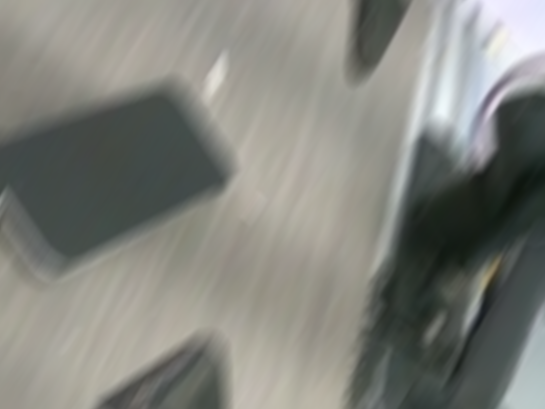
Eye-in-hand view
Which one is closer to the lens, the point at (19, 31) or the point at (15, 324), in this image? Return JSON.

{"estimate": "point at (15, 324)"}

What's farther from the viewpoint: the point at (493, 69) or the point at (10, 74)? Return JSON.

{"estimate": "point at (493, 69)"}

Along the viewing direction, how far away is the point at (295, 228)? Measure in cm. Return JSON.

{"estimate_cm": 55.1}

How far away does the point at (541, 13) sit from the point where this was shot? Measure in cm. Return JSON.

{"estimate_cm": 83.5}

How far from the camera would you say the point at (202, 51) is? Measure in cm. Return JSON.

{"estimate_cm": 57.2}

